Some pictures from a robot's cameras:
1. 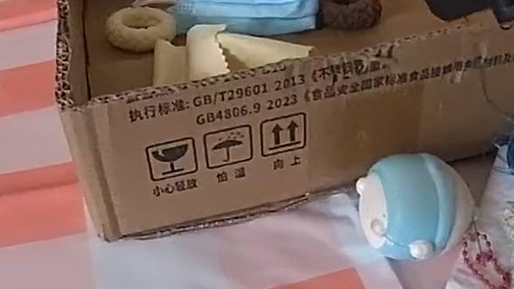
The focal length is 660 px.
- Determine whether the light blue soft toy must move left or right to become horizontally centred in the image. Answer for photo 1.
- Left.
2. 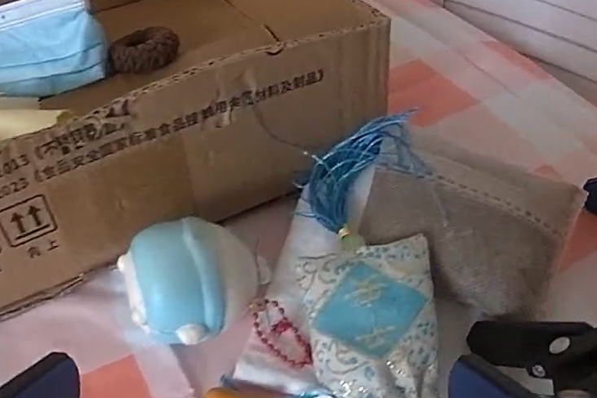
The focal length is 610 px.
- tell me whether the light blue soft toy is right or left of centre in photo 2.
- Left.
